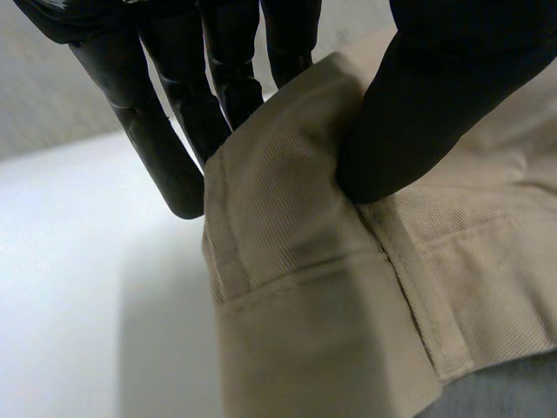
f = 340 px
**Question:** What is the depth value of the surface at (90, 124)? Use cm.
**Answer:** 55.4 centimeters

**Question:** How far off is the surface at (55, 104) from whoever took this picture? Use cm.
**Answer:** 52.5 centimeters

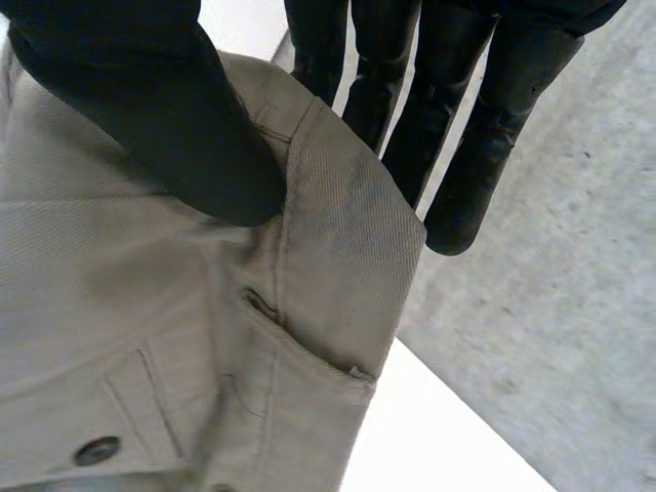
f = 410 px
**Question:** What is the depth value of the surface at (429, 409)? Use cm.
**Answer:** 59.5 centimeters

**Question:** How far off is the surface at (439, 443) from whoever took this picture? Use cm.
**Answer:** 53.5 centimeters

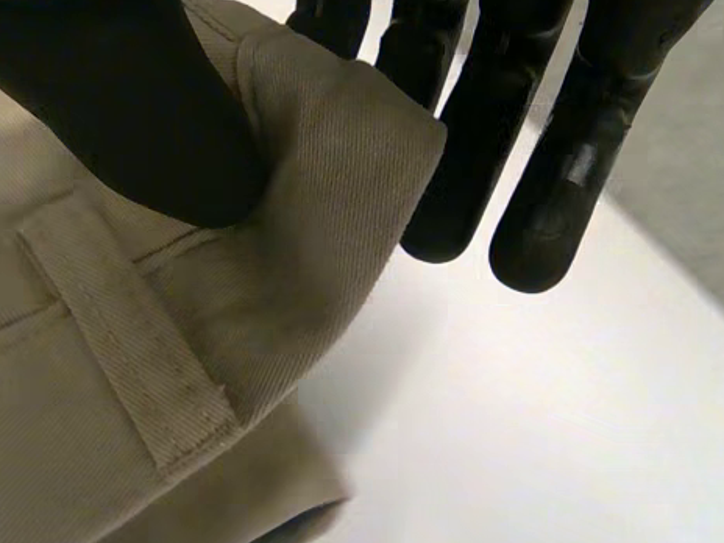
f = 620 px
**Question:** What is the depth value of the surface at (493, 308)? Use cm.
**Answer:** 35.0 centimeters

**Question:** How far off is the surface at (387, 450) from whoever took this picture? Use cm.
**Answer:** 24.4 centimeters

